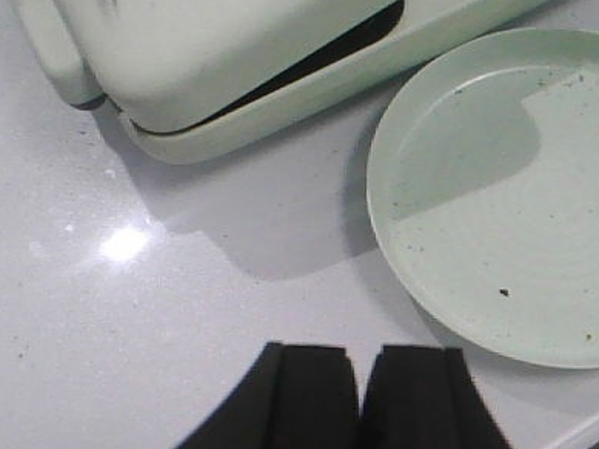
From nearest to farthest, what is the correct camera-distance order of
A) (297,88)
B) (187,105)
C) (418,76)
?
(187,105)
(297,88)
(418,76)

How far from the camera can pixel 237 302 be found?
36.8 centimetres

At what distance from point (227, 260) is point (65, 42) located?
12.3cm

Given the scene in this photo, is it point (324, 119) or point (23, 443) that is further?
point (324, 119)

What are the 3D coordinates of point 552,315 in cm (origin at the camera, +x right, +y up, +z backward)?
(11.7, -4.2, -34.1)

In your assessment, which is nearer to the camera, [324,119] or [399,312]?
[399,312]

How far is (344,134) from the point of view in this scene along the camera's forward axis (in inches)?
15.83

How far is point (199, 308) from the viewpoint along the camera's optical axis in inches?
14.54

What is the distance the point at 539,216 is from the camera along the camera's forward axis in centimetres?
36.3

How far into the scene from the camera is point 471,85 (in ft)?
1.31

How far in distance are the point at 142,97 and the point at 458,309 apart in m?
0.17

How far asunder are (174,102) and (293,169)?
3.65 inches

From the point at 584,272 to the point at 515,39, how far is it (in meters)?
0.13

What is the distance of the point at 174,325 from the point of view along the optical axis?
367 mm

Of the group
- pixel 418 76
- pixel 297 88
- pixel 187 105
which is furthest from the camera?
pixel 418 76

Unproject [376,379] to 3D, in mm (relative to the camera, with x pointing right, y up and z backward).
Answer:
(11, -22, -104)

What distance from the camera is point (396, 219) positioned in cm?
37.1

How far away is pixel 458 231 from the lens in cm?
36.5

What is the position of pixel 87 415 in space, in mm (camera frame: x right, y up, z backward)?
(-95, -87, -352)

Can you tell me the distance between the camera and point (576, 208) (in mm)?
362

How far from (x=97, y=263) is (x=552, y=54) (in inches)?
10.21

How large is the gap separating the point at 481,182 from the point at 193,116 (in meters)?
0.15

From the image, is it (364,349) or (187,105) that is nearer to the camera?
(187,105)
